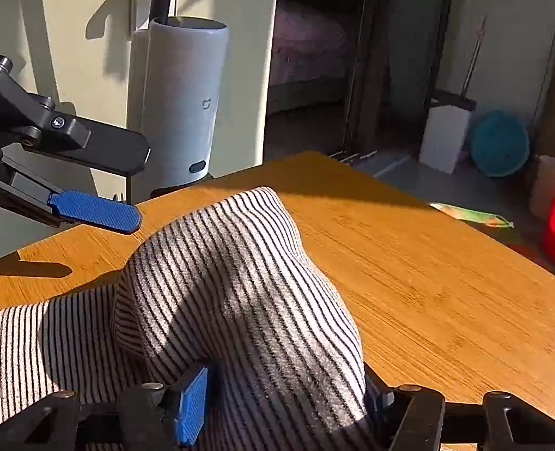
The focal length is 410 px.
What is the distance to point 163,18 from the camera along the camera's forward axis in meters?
0.516

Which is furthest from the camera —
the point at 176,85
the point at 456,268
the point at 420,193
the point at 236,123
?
the point at 420,193

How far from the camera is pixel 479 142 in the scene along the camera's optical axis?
206.2 cm

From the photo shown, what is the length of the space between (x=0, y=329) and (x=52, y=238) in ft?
0.433

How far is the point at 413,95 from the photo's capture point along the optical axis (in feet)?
7.380

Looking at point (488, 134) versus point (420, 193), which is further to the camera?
point (488, 134)

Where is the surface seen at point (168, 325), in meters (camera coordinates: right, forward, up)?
(-0.041, 0.144, -0.037)

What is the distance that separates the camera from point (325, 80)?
232.5 cm

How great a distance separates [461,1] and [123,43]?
2.118 metres

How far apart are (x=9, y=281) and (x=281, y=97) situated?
2.036 m

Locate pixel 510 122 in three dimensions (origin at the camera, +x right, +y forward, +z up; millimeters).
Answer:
(1276, 1935, 606)

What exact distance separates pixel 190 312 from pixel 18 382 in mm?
112

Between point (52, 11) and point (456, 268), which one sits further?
point (52, 11)

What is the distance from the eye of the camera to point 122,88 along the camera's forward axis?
69.8 centimetres

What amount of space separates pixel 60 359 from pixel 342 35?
2368 millimetres

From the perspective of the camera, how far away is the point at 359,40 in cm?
160.2

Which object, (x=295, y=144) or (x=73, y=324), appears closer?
(x=73, y=324)

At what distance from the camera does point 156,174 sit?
576 millimetres

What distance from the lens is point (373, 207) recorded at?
1.320ft

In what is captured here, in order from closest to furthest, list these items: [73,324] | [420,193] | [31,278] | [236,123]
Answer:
[73,324] < [31,278] < [236,123] < [420,193]

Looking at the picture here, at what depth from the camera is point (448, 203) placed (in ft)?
5.457

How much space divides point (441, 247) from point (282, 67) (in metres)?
1.870

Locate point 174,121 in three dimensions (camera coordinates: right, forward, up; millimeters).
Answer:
(-140, 534, 144)
